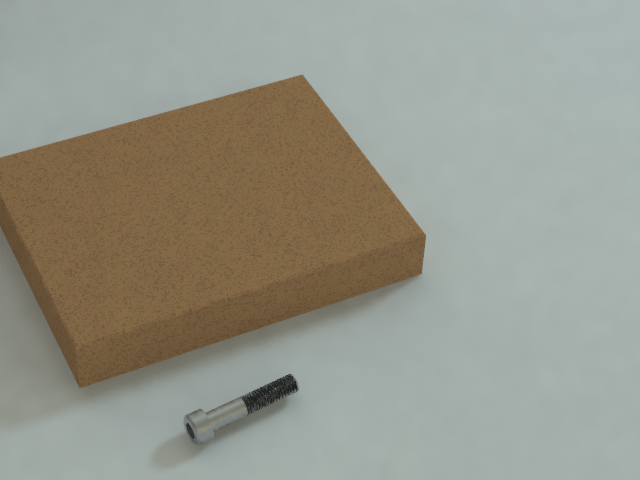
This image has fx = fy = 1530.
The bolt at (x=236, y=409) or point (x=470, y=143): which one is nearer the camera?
bolt at (x=236, y=409)

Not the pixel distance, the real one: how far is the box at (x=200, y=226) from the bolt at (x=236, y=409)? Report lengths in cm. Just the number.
8.7

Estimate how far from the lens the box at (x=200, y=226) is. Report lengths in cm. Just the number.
62.8

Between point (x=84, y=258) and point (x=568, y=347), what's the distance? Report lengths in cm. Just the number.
19.9

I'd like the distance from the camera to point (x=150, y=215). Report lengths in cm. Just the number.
63.2

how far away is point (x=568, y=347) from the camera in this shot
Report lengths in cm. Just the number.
62.0

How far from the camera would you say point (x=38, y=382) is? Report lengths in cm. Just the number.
59.7

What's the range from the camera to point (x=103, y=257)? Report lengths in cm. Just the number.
61.3

